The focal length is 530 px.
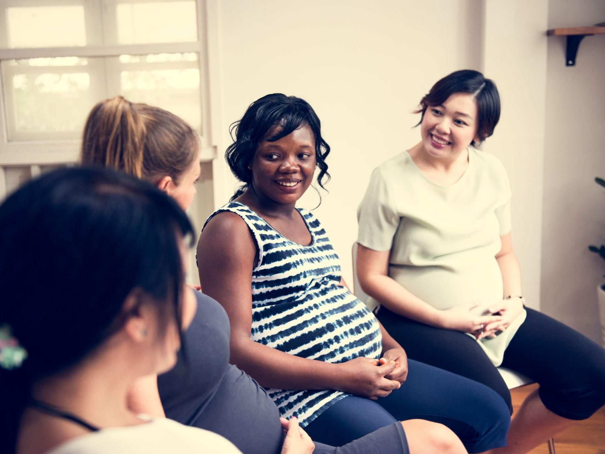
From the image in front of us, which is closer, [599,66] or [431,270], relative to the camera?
[431,270]

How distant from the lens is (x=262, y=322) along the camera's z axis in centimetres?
123

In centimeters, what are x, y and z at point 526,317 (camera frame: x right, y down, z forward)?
(70, 28, 165)

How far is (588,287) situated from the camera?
2.70 metres

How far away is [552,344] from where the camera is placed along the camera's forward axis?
5.04ft

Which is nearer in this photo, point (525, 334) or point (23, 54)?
point (525, 334)

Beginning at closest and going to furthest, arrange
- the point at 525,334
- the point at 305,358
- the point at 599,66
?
the point at 305,358, the point at 525,334, the point at 599,66

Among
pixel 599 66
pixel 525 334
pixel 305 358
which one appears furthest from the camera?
pixel 599 66

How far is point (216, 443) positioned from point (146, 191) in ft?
1.01

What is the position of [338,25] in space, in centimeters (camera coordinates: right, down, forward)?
(18, -97, 255)

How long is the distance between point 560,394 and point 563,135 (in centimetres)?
154

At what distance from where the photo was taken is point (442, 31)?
2543 mm

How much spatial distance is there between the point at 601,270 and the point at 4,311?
9.24 ft

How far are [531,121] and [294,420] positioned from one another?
2.02 meters

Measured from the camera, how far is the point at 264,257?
1.23 metres

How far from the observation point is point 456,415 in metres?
1.29

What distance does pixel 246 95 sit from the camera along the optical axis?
102 inches

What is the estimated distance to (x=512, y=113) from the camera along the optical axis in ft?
8.21

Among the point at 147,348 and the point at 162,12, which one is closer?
the point at 147,348

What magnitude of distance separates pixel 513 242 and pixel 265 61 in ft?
4.87

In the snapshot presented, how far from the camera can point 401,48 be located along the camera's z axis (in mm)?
2566

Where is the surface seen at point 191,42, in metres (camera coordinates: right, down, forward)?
(-0.54, -0.90, 2.57)

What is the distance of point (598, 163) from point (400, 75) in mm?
1071
